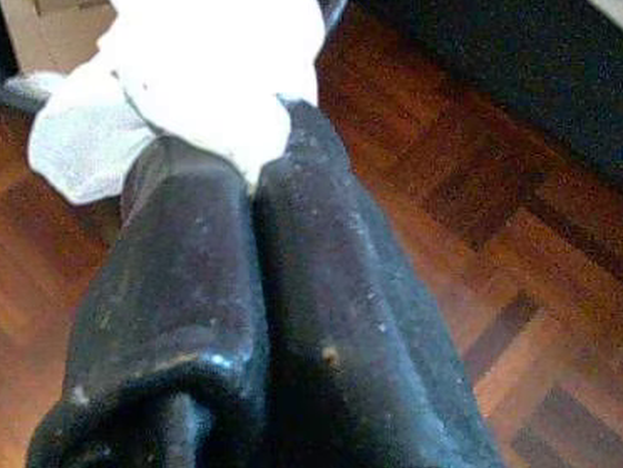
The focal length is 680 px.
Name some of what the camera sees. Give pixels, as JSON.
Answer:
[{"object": "crumpled white tissue", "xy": [205, 36]}]

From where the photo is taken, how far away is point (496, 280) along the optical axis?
713 mm

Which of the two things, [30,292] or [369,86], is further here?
[369,86]

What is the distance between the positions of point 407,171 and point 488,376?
0.747 ft

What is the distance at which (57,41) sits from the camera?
1.793ft

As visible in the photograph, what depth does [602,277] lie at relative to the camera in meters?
0.726

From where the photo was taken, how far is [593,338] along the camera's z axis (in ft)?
2.298

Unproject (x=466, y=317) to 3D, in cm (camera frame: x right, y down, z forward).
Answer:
(14.9, 8.2, 69.3)

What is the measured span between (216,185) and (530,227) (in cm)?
71.7

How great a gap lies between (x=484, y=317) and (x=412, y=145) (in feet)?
0.671

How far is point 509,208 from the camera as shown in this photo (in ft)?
2.458

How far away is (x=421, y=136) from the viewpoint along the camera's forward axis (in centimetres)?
77.9

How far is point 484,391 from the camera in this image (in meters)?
0.667

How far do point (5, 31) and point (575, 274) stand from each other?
591 millimetres

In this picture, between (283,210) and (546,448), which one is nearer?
(283,210)

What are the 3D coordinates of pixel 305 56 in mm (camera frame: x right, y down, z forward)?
(-1, -24, 92)

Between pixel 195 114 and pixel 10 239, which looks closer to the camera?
pixel 195 114

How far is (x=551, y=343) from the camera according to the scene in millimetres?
693
